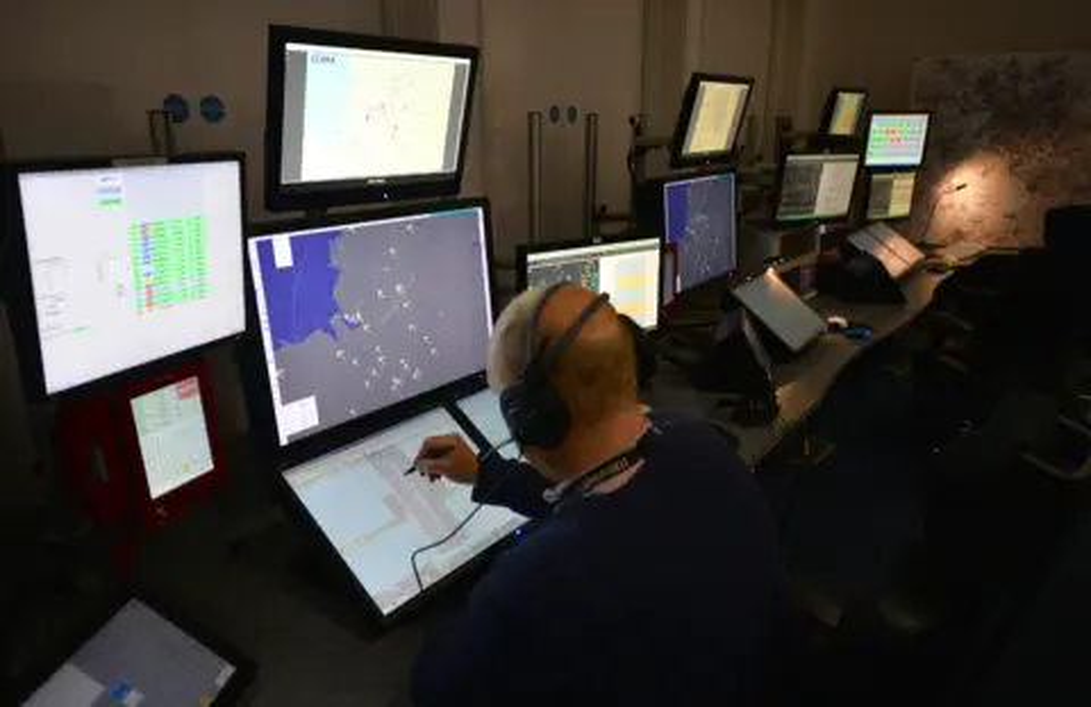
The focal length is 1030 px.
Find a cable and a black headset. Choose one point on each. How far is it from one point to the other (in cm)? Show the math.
Cable: pixel (462, 521), depth ≈ 176.2 cm
Black headset: pixel (535, 383), depth ≈ 138.3 cm
Difference across the image ≈ 27.9 cm
Depth difference = 176.2 - 138.3 = 37.9 cm
Distance = sqrt(difference across the image^2 + depth difference^2) = sqrt(27.9^2 + 37.9^2) = 47.1 cm
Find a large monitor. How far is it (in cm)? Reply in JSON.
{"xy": [371, 310], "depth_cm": 181.4}
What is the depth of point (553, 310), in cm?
142.1
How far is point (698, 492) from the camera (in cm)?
144.5
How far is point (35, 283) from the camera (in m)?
1.455
